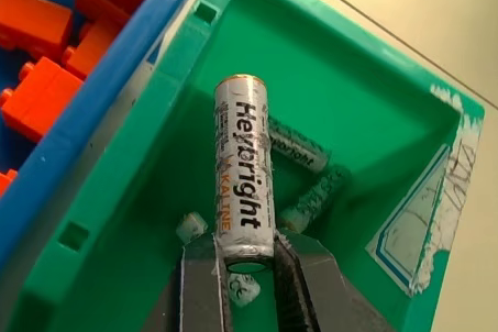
If you moved straight from the lens to each object at the same pace, which trip, to the battery seen at (x=244, y=168) or the orange brick seen at (x=26, y=22), would be quicker? -> The battery
In a depth visualization where nearer surfaces are drawn brighter, which would appear brighter, the battery seen at (x=244, y=168) or the orange brick seen at (x=26, y=22)? -> The battery
To get the battery seen at (x=244, y=168) sliding toward the orange brick seen at (x=26, y=22), which side of it do I hit, right or left, camera view? -> Right
Suppose the battery seen at (x=244, y=168) slid a tiny bit left within the picture. Would its on-screen distance from the orange brick seen at (x=26, y=22) grow? -> No
